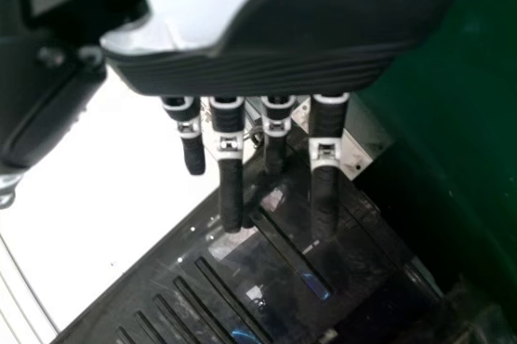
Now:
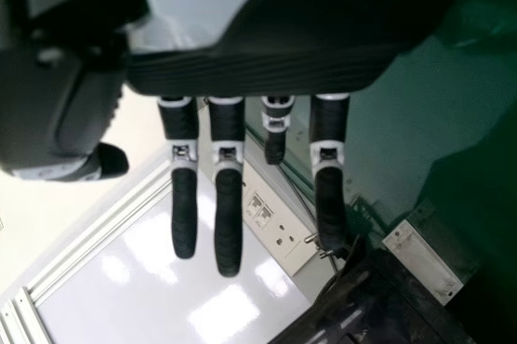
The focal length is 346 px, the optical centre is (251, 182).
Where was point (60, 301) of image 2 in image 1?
[19, 220]
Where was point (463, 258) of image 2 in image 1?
[372, 133]
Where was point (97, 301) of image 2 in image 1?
[52, 216]
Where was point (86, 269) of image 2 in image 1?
[42, 186]
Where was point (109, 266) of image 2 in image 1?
[62, 181]
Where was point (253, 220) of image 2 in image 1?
hidden
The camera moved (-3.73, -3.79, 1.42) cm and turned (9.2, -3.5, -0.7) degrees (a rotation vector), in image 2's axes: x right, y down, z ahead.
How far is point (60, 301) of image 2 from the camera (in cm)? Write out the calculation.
In image 1: (19, 220)
Lens distortion: too large to triangulate
Estimated depth ≈ 36.1 cm
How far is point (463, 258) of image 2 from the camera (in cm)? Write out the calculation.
In image 1: (372, 133)
Lens distortion: too large to triangulate
Estimated depth ≈ 16.6 cm
